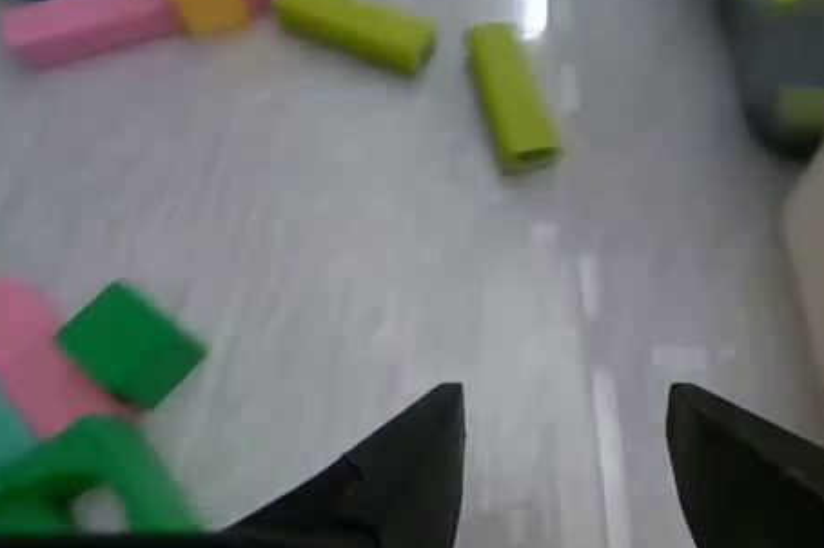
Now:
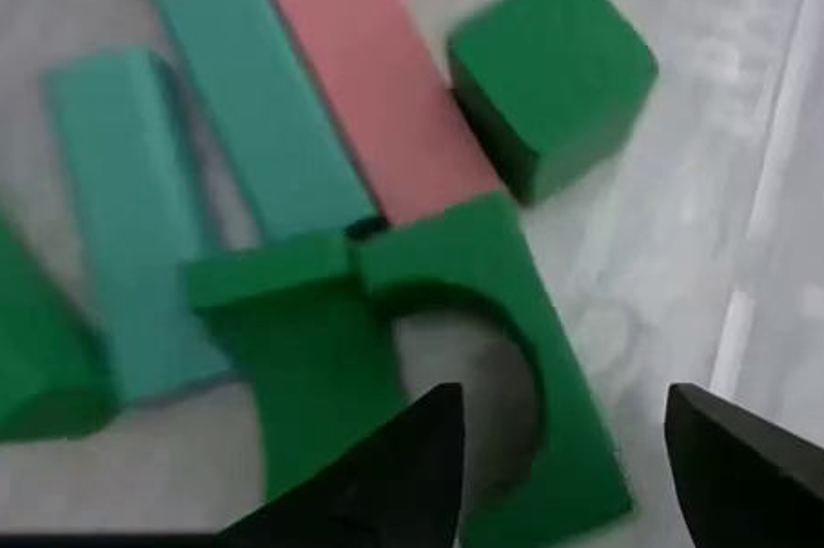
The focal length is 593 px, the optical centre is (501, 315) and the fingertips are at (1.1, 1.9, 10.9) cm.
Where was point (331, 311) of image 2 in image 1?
[6, 510]
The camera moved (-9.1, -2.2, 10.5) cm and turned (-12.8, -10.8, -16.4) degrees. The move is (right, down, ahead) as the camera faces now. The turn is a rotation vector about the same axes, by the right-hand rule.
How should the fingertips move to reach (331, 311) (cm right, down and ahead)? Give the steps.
Match in image 1: (6, 510)
Lens distortion: too large to triangulate
Estimated depth ≈ 11.3 cm
Right of the camera = (x - centre x) * depth / focal length = (331 - 501) * 11.3 / 593 = -3.2 cm
Down from the camera = (y - centre y) * depth / focal length = (311 - 315) * 11.3 / 593 = -0.1 cm
From the fingertips = (right, down, depth) - fingertips = (-3.2, -0.1, 11.3) - (1.1, 1.9, 10.9) = (-4.3, -2.0, 0.4) cm
If I closed now, would that point be between the fingertips? maybe
